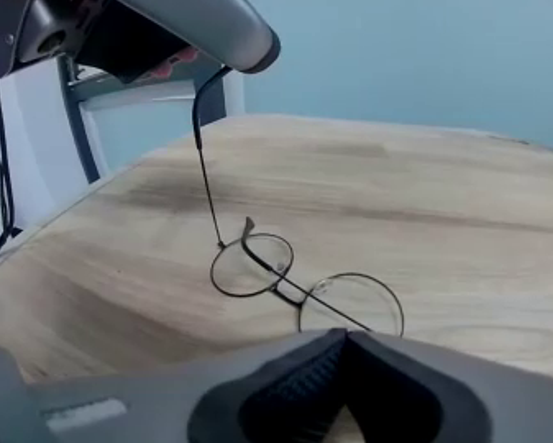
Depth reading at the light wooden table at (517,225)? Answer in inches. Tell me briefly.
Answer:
About 6.1 in from the camera.
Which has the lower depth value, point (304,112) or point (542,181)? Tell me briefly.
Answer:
Point (542,181) is in front.
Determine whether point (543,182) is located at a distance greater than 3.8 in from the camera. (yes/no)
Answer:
Yes.
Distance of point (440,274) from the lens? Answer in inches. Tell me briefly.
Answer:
Close to 5.2 in.
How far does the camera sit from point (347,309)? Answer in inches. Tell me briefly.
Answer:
5.0 in, roughly.
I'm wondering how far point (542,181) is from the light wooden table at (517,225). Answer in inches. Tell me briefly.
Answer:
Straight line: 6.8 in.
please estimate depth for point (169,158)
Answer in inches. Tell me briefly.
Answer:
Close to 15.1 in.
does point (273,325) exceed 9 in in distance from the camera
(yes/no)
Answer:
No.
